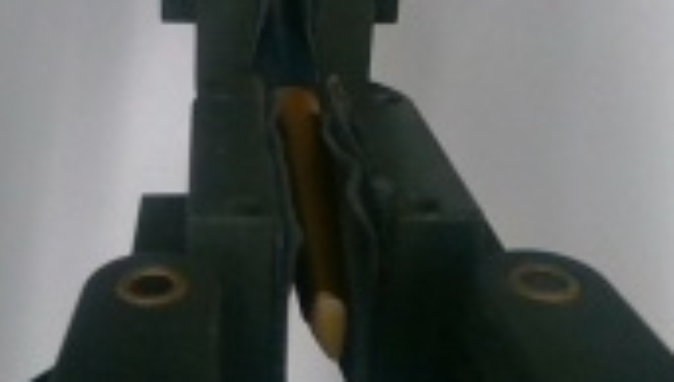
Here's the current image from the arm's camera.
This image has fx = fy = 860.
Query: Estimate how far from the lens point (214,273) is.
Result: Roughly 0.073 meters
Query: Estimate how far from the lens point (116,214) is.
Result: Roughly 0.214 meters
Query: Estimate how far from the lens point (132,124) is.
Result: Roughly 0.215 meters
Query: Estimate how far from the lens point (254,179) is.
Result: Roughly 0.082 meters
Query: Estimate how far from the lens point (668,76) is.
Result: Roughly 0.239 meters
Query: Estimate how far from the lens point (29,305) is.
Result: Roughly 0.210 meters
